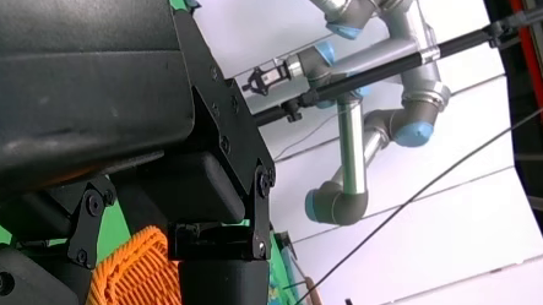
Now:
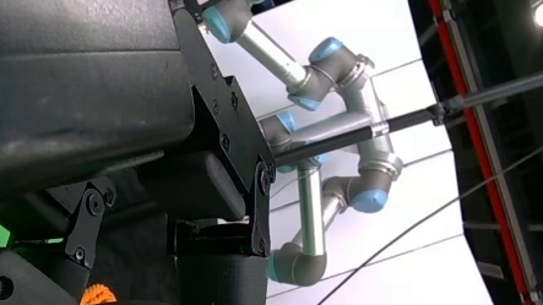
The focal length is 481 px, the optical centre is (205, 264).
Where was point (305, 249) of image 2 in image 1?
[346, 187]
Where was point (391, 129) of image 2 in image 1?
[443, 54]
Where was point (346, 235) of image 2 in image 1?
[389, 171]
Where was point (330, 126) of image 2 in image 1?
[372, 55]
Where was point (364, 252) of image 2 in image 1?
[410, 188]
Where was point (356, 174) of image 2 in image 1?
[399, 106]
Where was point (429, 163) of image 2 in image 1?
[480, 90]
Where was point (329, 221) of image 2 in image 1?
[370, 157]
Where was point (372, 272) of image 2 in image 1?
[418, 208]
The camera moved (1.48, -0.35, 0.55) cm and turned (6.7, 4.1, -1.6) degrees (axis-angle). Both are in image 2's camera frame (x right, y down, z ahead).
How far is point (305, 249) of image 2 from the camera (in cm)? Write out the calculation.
Same point in image 1: (346, 187)
Lens distortion: small
With the camera's turn undone = (346, 187) rotated by (-6.7, -4.1, 1.6) degrees = (309, 248)
Shift in x = 309 − 305 = 4 px, too small to triangulate
Depth ≈ 152.7 cm
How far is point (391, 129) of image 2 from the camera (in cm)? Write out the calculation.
Same point in image 1: (443, 54)
Lens distortion: small
With the camera's turn undone = (443, 54) rotated by (-6.7, -4.1, 1.6) degrees = (397, 129)
Shift in x = 397 − 391 = 6 px, too small to triangulate
Depth ≈ 84.1 cm
